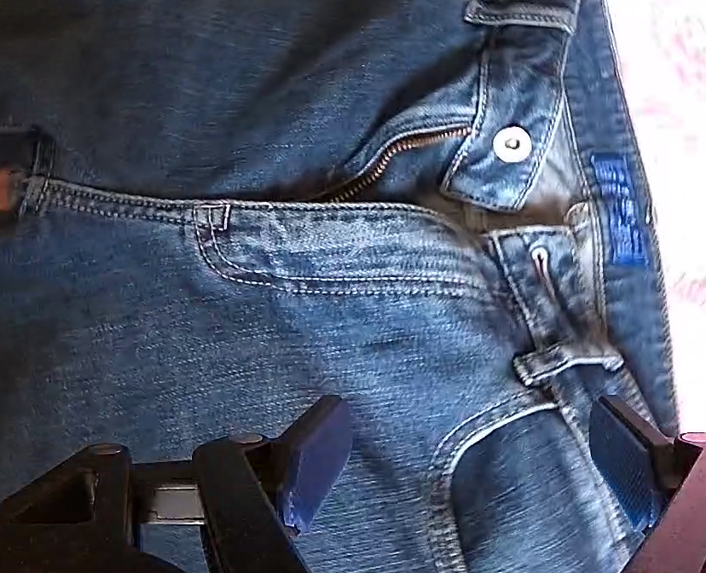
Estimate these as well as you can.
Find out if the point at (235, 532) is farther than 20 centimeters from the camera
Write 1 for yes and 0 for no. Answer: 0
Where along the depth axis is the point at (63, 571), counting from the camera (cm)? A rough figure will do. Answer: About 6 centimeters
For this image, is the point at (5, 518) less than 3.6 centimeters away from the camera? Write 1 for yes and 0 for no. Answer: 0
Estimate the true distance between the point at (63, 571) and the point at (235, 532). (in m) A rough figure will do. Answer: About 0.02 meters
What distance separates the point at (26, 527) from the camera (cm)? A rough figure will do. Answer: About 7 centimeters
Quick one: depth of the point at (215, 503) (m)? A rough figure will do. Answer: About 0.08 meters
